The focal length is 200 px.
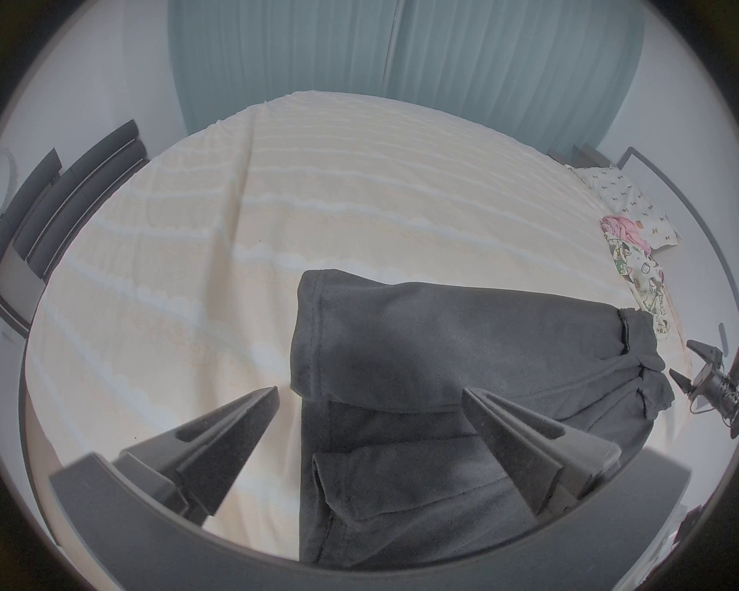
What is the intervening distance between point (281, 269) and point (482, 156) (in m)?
0.518

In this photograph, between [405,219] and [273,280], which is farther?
[405,219]

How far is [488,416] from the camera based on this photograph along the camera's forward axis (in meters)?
0.065

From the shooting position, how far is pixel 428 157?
0.997 ft

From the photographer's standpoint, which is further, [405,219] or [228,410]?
[405,219]

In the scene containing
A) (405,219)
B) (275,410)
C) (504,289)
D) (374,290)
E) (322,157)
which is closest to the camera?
(275,410)

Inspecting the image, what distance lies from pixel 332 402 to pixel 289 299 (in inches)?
3.01

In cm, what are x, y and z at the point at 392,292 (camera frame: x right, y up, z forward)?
(1.7, 0.2, 13.5)

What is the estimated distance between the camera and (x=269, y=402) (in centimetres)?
8.4

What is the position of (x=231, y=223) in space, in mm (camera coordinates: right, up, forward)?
(-137, 73, 169)

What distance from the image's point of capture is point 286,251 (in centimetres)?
15.9

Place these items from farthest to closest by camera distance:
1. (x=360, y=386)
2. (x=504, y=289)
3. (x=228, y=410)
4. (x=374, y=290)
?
1. (x=504, y=289)
2. (x=374, y=290)
3. (x=360, y=386)
4. (x=228, y=410)

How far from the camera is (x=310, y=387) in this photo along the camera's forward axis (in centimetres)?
10.4

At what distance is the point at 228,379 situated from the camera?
0.343 feet

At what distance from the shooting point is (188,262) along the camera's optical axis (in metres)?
0.142

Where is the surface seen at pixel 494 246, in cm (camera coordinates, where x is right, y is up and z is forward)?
(14.5, 5.6, 20.1)

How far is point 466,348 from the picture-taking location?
0.410 feet

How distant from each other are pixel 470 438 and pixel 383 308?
0.101 m

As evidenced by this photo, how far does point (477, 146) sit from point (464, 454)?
65.1 centimetres

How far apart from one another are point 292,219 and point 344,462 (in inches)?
7.79

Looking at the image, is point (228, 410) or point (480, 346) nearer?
point (228, 410)

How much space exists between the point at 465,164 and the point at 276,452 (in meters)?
0.484

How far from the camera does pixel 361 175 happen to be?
23.7cm
